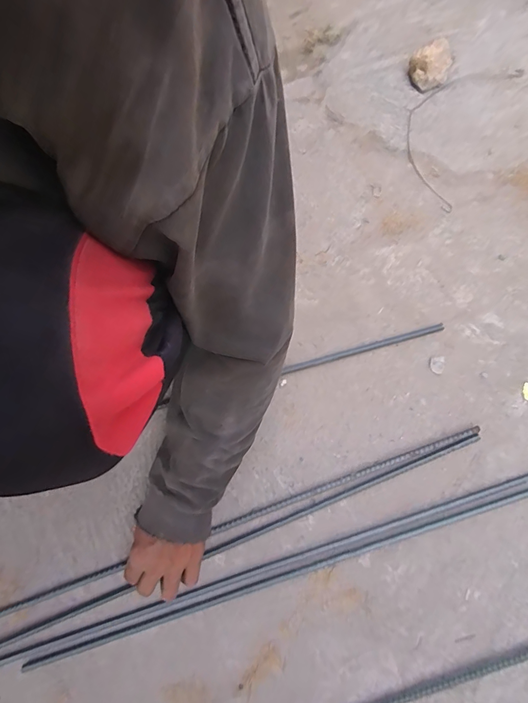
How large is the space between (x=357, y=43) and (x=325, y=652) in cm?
93.7

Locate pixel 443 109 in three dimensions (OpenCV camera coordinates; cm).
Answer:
(29.9, -40.3, 63.4)

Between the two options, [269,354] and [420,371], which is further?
[420,371]

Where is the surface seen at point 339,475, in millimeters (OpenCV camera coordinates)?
(103, 170, 523)

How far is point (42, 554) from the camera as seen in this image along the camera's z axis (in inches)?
20.24

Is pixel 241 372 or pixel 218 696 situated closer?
pixel 241 372

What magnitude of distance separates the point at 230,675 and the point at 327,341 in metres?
0.451

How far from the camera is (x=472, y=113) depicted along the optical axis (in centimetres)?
63.1

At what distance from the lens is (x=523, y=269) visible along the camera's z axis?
1.908 ft

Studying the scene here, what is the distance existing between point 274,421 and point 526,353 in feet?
1.251

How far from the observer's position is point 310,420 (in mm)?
538

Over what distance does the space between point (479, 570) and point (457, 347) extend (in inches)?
11.80

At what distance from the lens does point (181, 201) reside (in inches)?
5.91

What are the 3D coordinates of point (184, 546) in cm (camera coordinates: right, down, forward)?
(-9.2, 22.6, 44.1)

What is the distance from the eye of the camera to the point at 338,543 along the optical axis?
50.1cm

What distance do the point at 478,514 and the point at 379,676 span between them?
0.779 ft

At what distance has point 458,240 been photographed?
58.9 cm

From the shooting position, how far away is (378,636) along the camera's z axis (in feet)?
1.590

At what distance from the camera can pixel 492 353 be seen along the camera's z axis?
21.92 inches

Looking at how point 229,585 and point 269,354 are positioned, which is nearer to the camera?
point 269,354

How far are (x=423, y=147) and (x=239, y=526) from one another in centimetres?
64.5

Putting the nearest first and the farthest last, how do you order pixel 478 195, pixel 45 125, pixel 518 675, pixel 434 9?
pixel 45 125, pixel 518 675, pixel 478 195, pixel 434 9

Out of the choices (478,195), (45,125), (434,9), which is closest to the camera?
(45,125)
